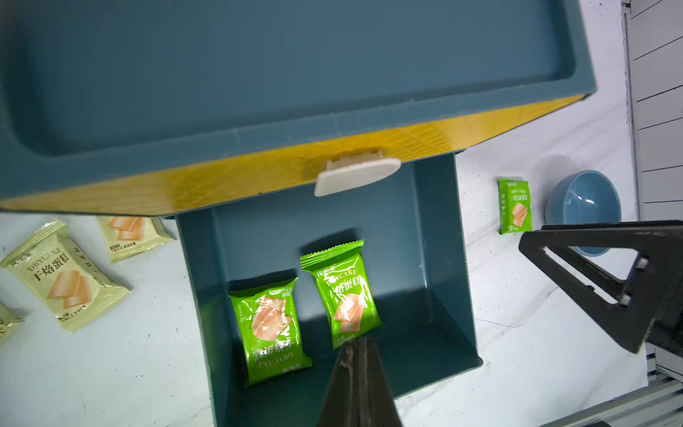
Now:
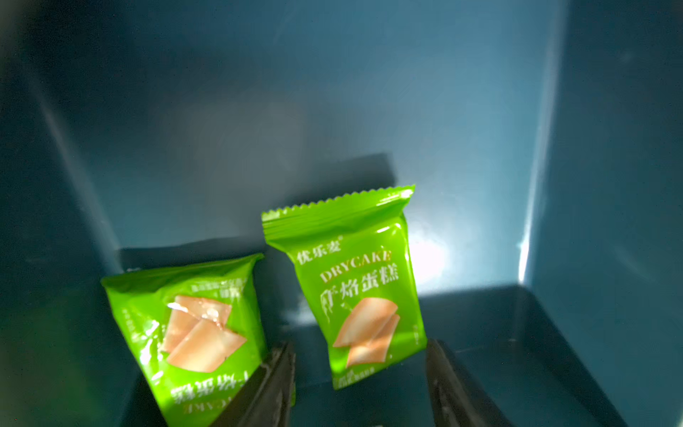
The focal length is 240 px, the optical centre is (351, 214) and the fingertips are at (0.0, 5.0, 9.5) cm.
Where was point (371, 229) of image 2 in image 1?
[347, 260]
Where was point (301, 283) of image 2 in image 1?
[319, 286]
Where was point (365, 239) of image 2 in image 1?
[345, 264]
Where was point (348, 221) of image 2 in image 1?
[337, 256]
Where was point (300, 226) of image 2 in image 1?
[317, 260]
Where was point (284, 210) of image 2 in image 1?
[310, 254]
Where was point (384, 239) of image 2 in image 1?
[353, 264]
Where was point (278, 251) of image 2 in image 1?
[306, 273]
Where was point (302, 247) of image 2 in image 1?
[318, 269]
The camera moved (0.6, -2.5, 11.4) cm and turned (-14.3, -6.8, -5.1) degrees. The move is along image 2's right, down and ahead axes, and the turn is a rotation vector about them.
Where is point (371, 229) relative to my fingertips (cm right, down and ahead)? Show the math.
Same point in image 1: (347, 260)
Lens distortion: small, but non-square pixels can throw off triangulation
Estimated depth ≈ 10.5 cm
Right of the camera = (x - centre x) · depth / focal length = (371 - 351) · 10.5 / 240 = 0.9 cm
Down from the camera = (y - centre y) · depth / focal length = (229 - 214) · 10.5 / 240 = 0.7 cm
Offset = (right, down, depth) - fingertips = (0.9, 0.7, 10.5) - (0.0, 5.0, 9.5) = (0.9, -4.3, 1.0) cm
Between the fingers? no
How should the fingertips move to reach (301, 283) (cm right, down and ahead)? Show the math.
Same point in image 1: (319, 286)
Lens distortion: small
Without the rotation = (319, 286) rotated by (14.3, 6.8, 5.1) degrees = (345, 222)
Disparity in y = 222 - 283 = -61 px
Pixels from centre = 222 - 214 = 8 px
Depth = (focal length · move down - pixels from centre · move ahead) / disparity = (240 · (-2.5) - 8 · 11.4) / (-61) = (-600 - 91.2) / (-61) = -691.2 / (-61) = 11.3 cm
Right of the camera ≈ -2.3 cm
Down from the camera ≈ 3.1 cm
Offset = (right, down, depth) - fingertips = (-2.3, 3.1, 11.3) - (0.0, 5.0, 9.5) = (-2.3, -1.9, 1.8) cm
Between the fingers? no
